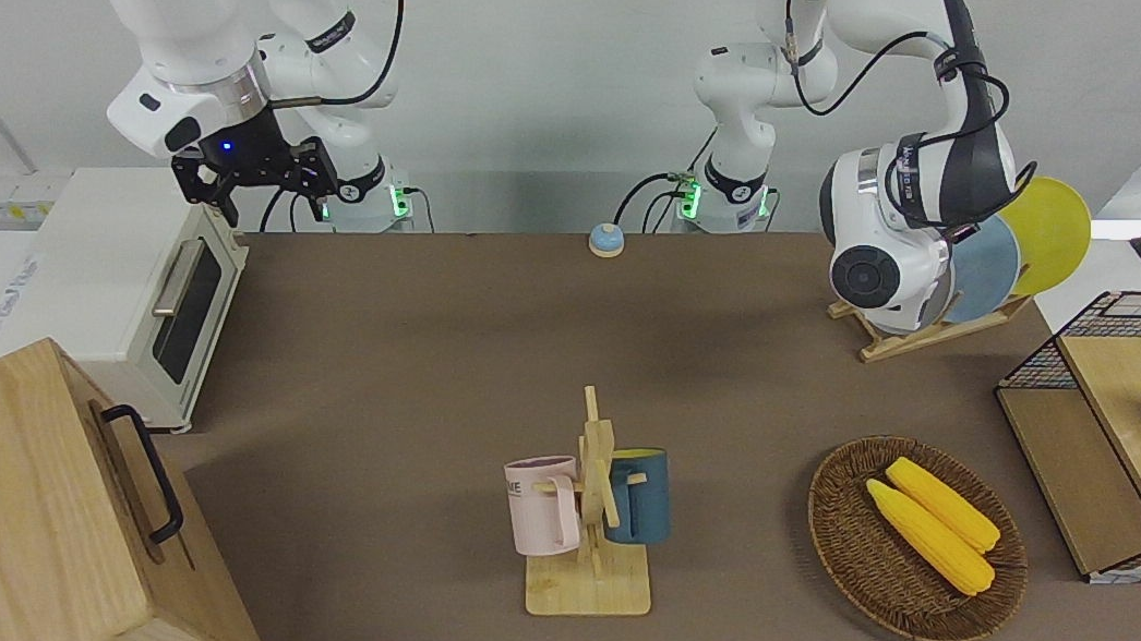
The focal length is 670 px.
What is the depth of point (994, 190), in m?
0.654
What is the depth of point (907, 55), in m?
0.759
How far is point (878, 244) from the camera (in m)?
0.696
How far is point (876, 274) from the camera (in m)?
0.701
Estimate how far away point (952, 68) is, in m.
0.687
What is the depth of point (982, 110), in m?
0.664
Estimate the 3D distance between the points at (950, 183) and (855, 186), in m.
0.091
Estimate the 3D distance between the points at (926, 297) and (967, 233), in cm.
14.3
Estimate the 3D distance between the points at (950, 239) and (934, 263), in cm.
11.6
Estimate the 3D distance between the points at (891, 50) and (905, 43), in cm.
2.6
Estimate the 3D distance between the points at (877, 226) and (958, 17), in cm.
22.6
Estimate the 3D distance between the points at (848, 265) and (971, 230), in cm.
27.7
